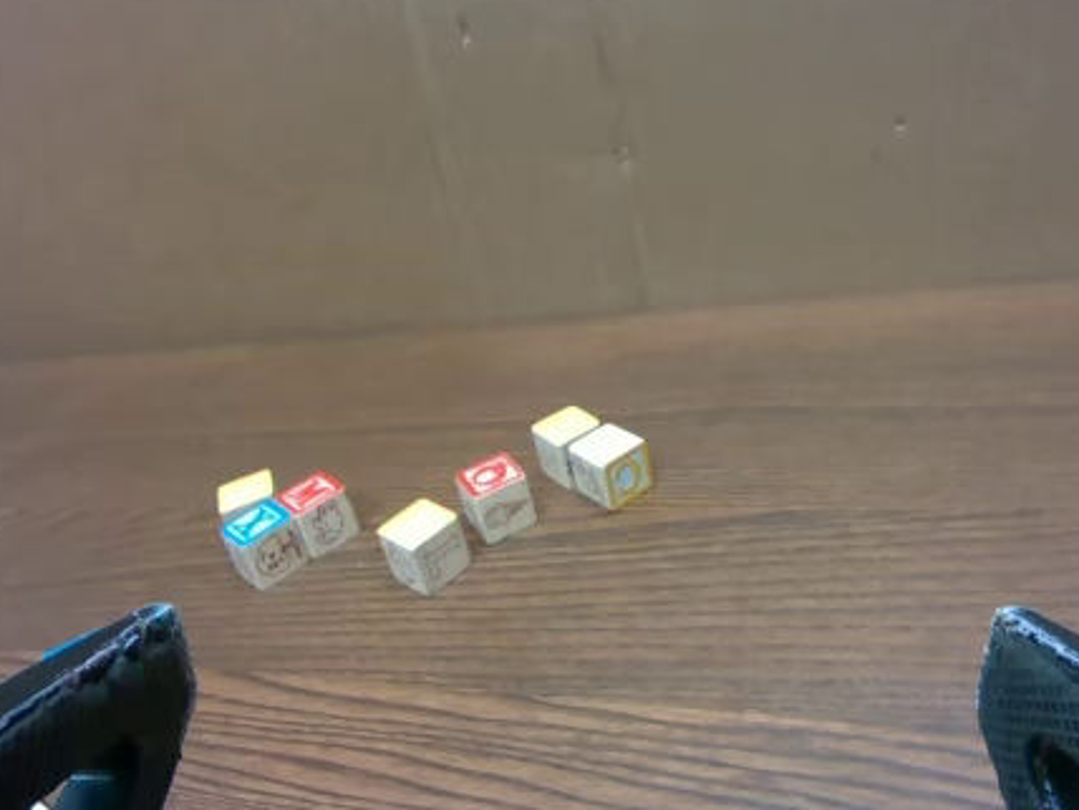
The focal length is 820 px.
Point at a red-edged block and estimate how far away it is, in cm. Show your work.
Position in the image: (316, 503)
Opposite edges: (302, 479), (341, 544)
Span in pixels = sqrt((341 - 302)^2 + (544 - 479)^2) = 76 px
True span ≈ 4.2 cm
Distance from the camera = focal length * true span / span in pixels = 820 * 4.2 / 76 = 45.3 cm
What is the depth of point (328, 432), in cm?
57.6
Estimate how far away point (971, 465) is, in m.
0.402
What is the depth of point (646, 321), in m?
0.637
